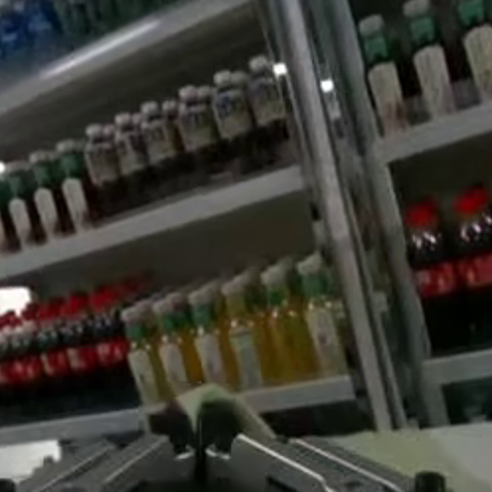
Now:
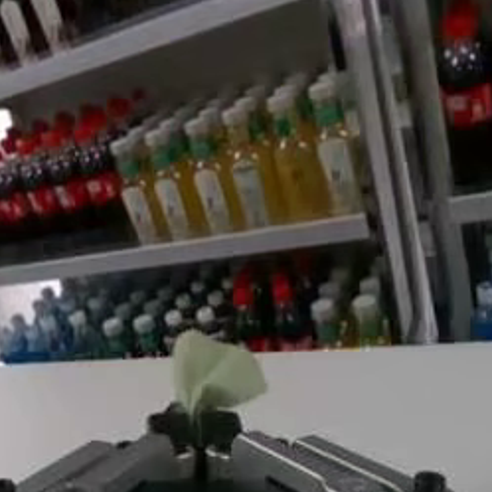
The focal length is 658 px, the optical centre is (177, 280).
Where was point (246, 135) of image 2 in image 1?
[242, 305]
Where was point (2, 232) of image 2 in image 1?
[14, 392]
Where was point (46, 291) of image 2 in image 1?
[47, 458]
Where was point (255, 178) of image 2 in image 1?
[250, 342]
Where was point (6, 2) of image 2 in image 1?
[41, 190]
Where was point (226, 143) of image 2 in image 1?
[224, 312]
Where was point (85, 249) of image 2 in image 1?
[90, 410]
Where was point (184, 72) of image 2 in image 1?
[190, 257]
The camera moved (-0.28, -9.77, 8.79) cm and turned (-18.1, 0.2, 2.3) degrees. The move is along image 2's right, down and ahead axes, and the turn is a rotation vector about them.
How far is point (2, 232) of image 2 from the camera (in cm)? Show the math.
Match in image 1: (14, 392)
Lens distortion: small
With the camera's turn undone = (14, 392) rotated by (18.1, -0.2, -2.3) degrees = (13, 189)
Parallax in y = 189 - 232 = -43 px
Pixels from centre = 189 - 280 = -91 px
Depth = (focal length × move down - pixels from centre × move ahead) / parallax = (658 × (-9.77) - (-91) × 8.79) / (-43) = (-6428.66 - (-799.89)) / (-43) = -5628.77 / (-43) = 130.9 cm
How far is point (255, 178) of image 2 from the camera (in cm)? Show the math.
Match in image 1: (250, 342)
Lens distortion: small
With the camera's turn undone = (250, 342) rotated by (18.1, -0.2, -2.3) degrees = (247, 129)
Parallax in y = 129 - 178 = -49 px
Pixels from centre = 129 - 280 = -151 px
Depth = (focal length × move down - pixels from centre × move ahead) / parallax = (658 × (-9.77) - (-151) × 8.79) / (-49) = (-6428.66 - (-1327.29)) / (-49) = -5101.37 / (-49) = 104.1 cm
